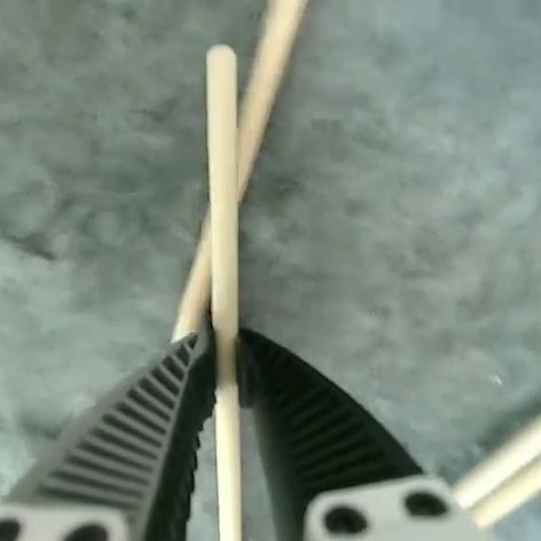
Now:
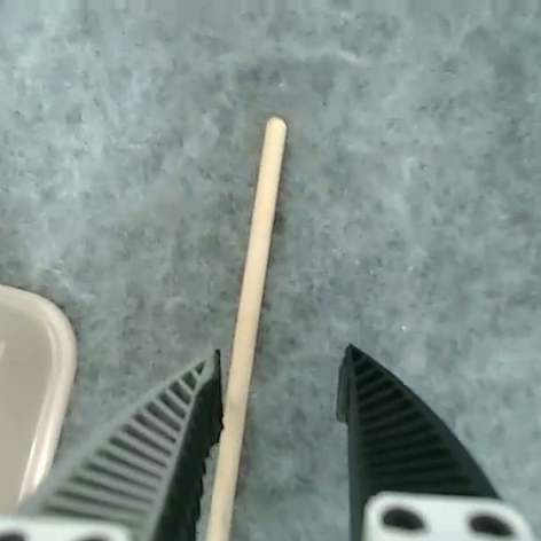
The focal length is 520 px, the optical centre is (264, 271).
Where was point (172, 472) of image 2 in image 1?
on the gripper
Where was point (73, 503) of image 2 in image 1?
on the gripper
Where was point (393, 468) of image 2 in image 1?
on the gripper
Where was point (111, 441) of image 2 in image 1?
on the gripper
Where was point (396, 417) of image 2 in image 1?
on the gripper
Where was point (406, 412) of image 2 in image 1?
on the gripper
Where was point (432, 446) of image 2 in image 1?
on the gripper
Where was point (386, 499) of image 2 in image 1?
on the gripper
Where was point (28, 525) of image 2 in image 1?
on the gripper
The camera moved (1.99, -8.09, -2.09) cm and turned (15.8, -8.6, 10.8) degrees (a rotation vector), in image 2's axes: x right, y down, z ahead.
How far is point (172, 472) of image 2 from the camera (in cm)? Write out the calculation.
Same point in image 1: it moves with the camera, so can't triangulate
Depth ≈ 8.8 cm
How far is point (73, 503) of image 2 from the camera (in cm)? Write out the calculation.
Same point in image 1: it moves with the camera, so can't triangulate
Depth ≈ 8.0 cm
